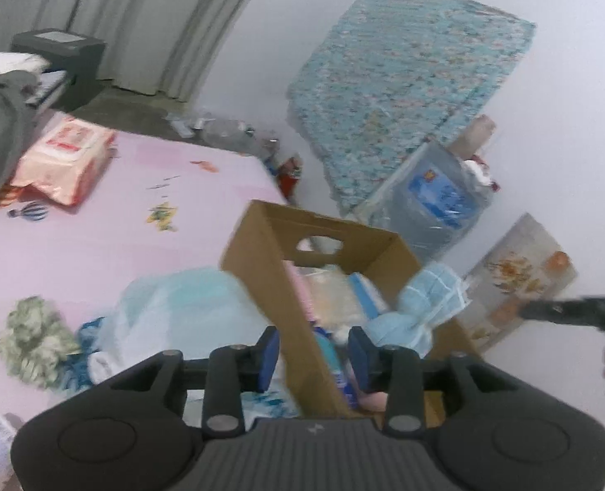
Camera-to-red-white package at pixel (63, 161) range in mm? 311 mm.
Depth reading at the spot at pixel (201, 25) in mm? 1674 mm.
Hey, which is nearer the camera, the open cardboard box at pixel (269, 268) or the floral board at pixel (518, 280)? The open cardboard box.
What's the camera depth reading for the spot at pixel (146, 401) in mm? 62 mm.
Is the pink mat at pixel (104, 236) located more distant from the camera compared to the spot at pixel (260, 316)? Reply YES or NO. YES.
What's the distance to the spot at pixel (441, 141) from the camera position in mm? 1062 mm.
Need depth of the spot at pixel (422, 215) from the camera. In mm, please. 836 mm.
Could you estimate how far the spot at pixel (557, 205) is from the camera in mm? 692 mm.
